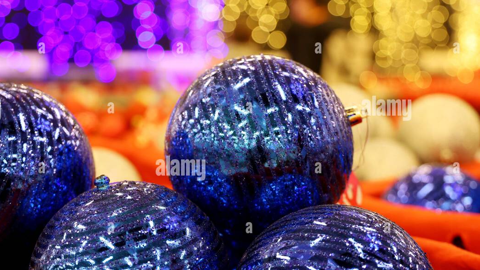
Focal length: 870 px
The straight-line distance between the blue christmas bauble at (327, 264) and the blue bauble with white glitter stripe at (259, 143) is five inches.
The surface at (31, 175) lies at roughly twenty-eight inches from the camera.
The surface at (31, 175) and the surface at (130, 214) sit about four inches from each other.
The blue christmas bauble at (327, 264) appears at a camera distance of twenty-four inches.
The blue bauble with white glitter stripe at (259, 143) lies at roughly twenty-seven inches from the camera.
